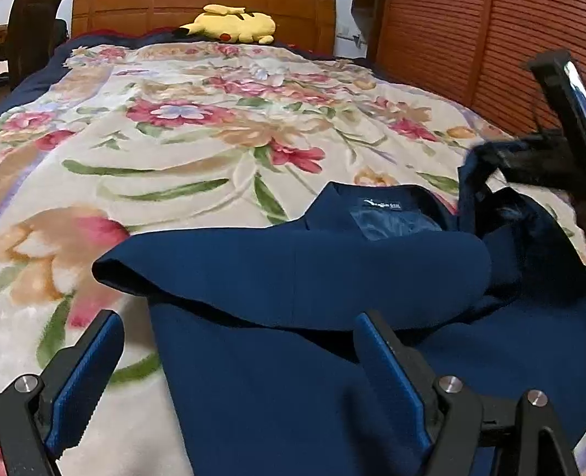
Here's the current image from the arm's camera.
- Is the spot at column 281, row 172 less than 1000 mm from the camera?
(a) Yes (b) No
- a
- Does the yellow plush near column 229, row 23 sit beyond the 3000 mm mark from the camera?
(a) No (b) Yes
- a
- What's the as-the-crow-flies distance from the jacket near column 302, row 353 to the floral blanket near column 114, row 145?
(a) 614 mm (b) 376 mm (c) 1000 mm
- b
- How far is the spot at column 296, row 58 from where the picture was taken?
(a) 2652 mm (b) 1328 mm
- b
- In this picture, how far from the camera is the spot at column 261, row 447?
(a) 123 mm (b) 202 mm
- a
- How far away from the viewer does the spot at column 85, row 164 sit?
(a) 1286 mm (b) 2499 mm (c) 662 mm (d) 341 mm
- d
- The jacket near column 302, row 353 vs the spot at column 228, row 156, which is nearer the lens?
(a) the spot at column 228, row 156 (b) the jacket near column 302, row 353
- b
